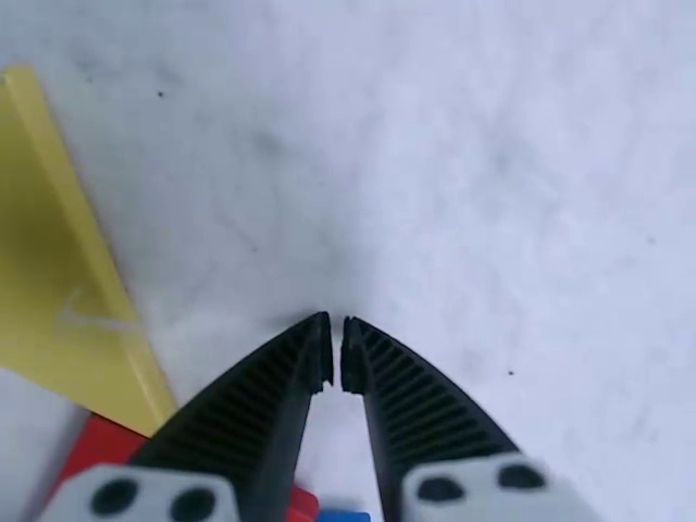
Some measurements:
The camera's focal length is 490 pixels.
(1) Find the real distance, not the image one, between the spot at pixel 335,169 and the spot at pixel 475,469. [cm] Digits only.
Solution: 7
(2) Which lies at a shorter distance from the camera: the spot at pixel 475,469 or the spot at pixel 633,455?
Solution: spot at pixel 475,469
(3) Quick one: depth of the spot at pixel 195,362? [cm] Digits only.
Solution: 13
